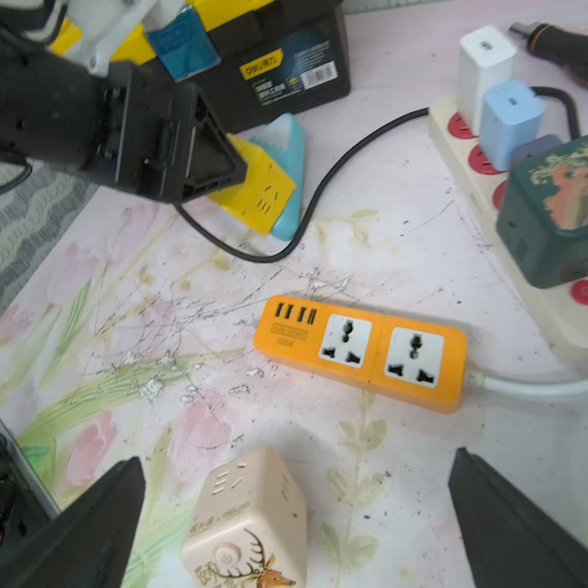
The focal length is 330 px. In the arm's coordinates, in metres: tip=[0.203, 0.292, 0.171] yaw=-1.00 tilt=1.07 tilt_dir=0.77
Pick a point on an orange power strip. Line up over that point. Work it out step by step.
Orange power strip: at (360, 352)
Going straight down, the gripper lands at: (376, 500)
Offset right in the picture ≈ 0.005 m (measured parallel to the ground, though from here the point appears left of the landing spot)
Offset up in the picture ≈ 0.086 m
Picture right, in the arm's axes = (cos(yaw), sin(yaw)) = (cos(-1.00), sin(-1.00)) = (0.540, -0.841)
Picture up, in the arm's axes = (-sin(yaw), cos(yaw)) = (0.841, 0.540)
Move = offset right * picture right + offset up * picture up = 0.005 * (0.540, -0.841) + 0.086 * (0.841, 0.540) = (0.075, 0.042) m
New position = tip + move = (0.203, 0.292) + (0.075, 0.042) = (0.278, 0.334) m
Distance to move = sqrt(0.075^2 + 0.042^2) = 0.086 m
Lined up before the move (within 0.02 m)? 0.086 >= 0.02, so no
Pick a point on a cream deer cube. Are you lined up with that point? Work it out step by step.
Cream deer cube: at (249, 518)
Going straight down, the gripper lands at: (376, 500)
Offset right in the picture ≈ -0.057 m
Offset up in the picture ≈ -0.010 m
Picture right, in the arm's axes = (cos(yaw), sin(yaw)) = (cos(-1.00), sin(-1.00)) = (0.540, -0.841)
Picture up, in the arm's axes = (-sin(yaw), cos(yaw)) = (0.841, 0.540)
Move = offset right * picture right + offset up * picture up = -0.057 * (0.540, -0.841) + (-0.010) * (0.841, 0.540) = (-0.039, 0.043) m
New position = tip + move = (0.203, 0.292) + (-0.039, 0.043) = (0.164, 0.335) m
Distance to move = sqrt((-0.039)^2 + 0.043^2) = 0.058 m
Lined up (within 0.02 m)? 0.058 >= 0.02, so no
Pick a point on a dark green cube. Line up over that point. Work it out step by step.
Dark green cube: at (586, 203)
Going straight down, the gripper lands at: (376, 500)
Offset right in the picture ≈ 0.137 m
Offset up in the picture ≈ 0.119 m
Picture right, in the arm's axes = (cos(yaw), sin(yaw)) = (cos(-1.00), sin(-1.00)) = (0.540, -0.841)
Picture up, in the arm's axes = (-sin(yaw), cos(yaw)) = (0.841, 0.540)
Move = offset right * picture right + offset up * picture up = 0.137 * (0.540, -0.841) + 0.119 * (0.841, 0.540) = (0.174, -0.051) m
New position = tip + move = (0.203, 0.292) + (0.174, -0.051) = (0.377, 0.241) m
Distance to move = sqrt(0.174^2 + (-0.051)^2) = 0.181 m
Lined up before the move (within 0.02 m)? 0.181 >= 0.02, so no
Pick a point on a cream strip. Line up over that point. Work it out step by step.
Cream strip: at (565, 314)
Going straight down, the gripper lands at: (376, 500)
Offset right in the picture ≈ 0.133 m
Offset up in the picture ≈ 0.090 m
Picture right, in the arm's axes = (cos(yaw), sin(yaw)) = (cos(-1.00), sin(-1.00)) = (0.540, -0.841)
Picture up, in the arm's axes = (-sin(yaw), cos(yaw)) = (0.841, 0.540)
Move = offset right * picture right + offset up * picture up = 0.133 * (0.540, -0.841) + 0.090 * (0.841, 0.540) = (0.148, -0.063) m
New position = tip + move = (0.203, 0.292) + (0.148, -0.063) = (0.351, 0.229) m
Distance to move = sqrt(0.148^2 + (-0.063)^2) = 0.161 m
Lined up before the move (within 0.02 m)? 0.161 >= 0.02, so no
